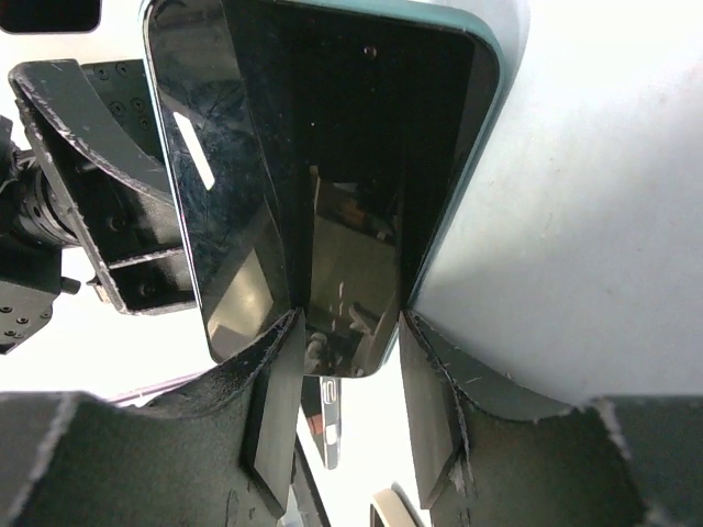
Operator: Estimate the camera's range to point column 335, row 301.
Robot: 141 mm
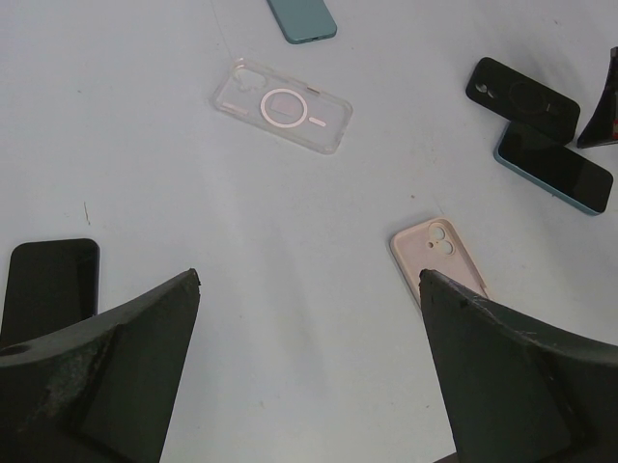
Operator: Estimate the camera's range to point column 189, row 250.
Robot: 366 mm
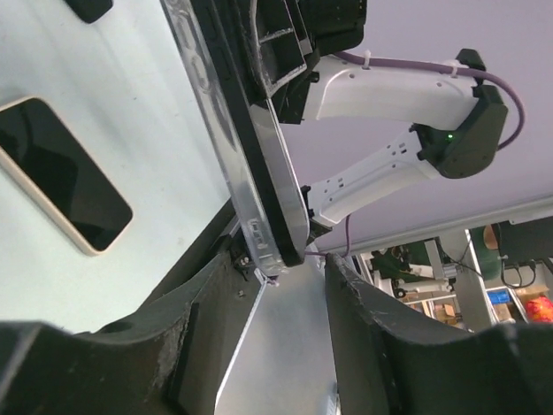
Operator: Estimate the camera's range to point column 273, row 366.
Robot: 600 mm
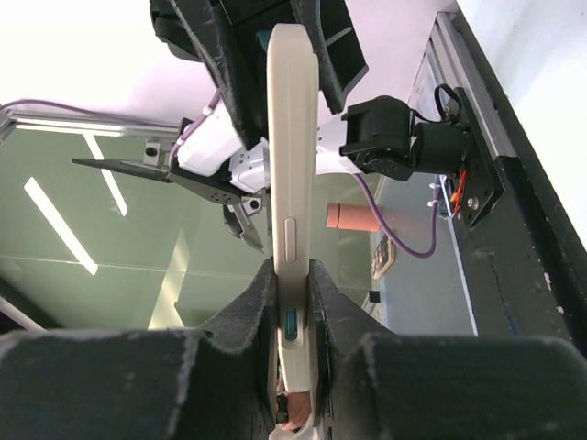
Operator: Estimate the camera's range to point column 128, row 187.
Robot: 1476 mm
